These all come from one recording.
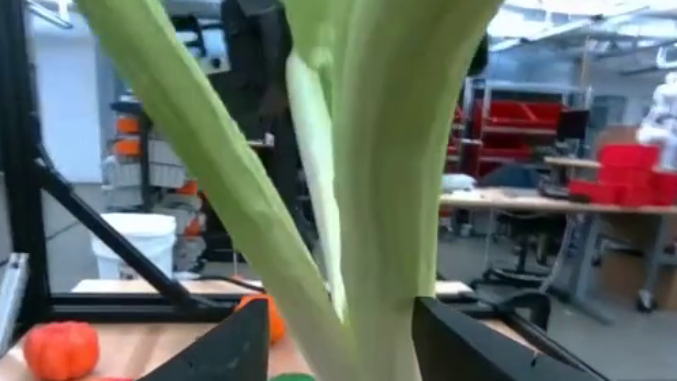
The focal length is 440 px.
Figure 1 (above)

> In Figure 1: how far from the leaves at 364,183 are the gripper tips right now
The fingertips are 33 millimetres from the leaves at 364,183.
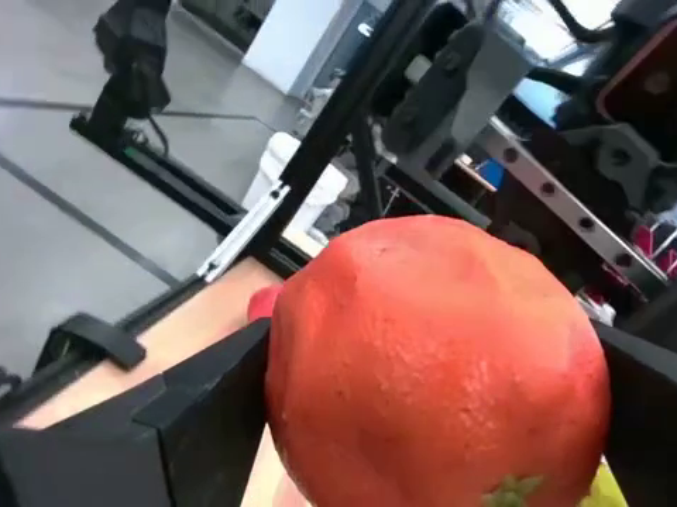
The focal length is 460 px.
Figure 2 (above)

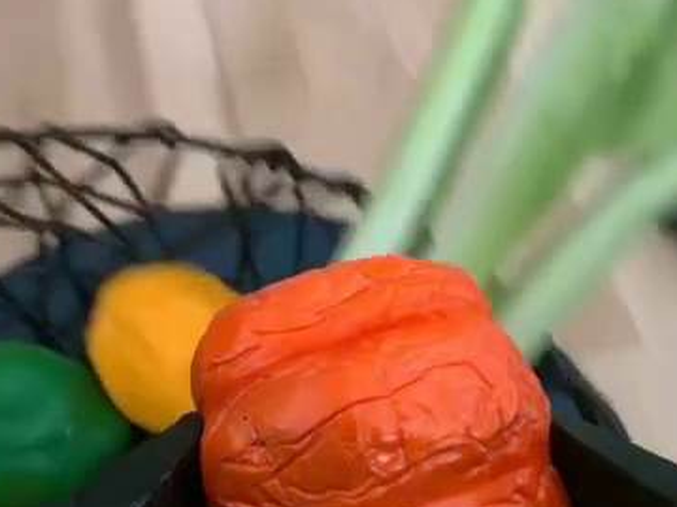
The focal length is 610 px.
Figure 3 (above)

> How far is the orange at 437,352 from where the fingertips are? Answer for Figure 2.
The gap is 42 millimetres.
